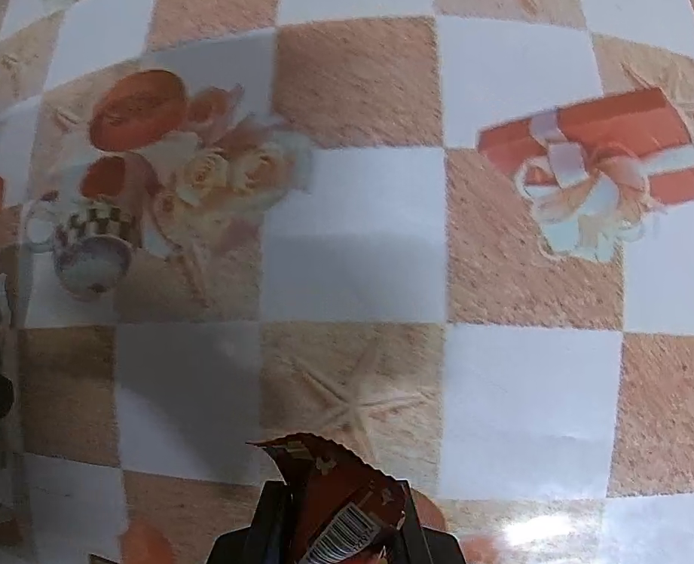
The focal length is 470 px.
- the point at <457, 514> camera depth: 0.150 meters
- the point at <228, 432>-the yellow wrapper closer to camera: Yellow wrapper not visible
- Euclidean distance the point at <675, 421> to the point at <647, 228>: 0.075 meters
